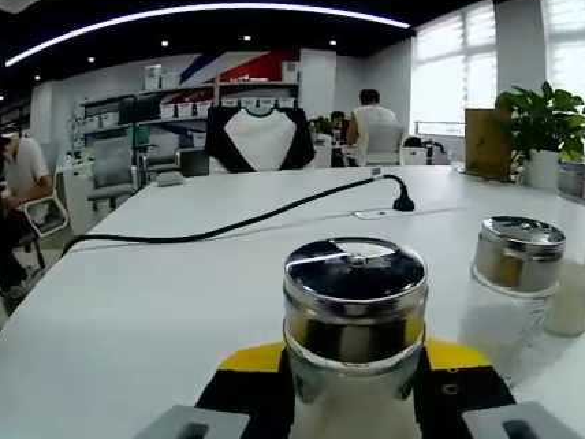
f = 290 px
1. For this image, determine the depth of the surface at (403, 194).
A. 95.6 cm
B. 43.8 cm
B
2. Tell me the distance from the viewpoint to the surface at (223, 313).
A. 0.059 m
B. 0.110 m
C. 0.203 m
C
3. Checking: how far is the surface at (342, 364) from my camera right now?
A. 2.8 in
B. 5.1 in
A
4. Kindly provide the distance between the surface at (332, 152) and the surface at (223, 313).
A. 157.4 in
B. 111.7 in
B
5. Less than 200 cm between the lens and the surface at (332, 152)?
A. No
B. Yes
A
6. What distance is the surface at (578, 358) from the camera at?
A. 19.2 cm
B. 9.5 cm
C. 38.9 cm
B
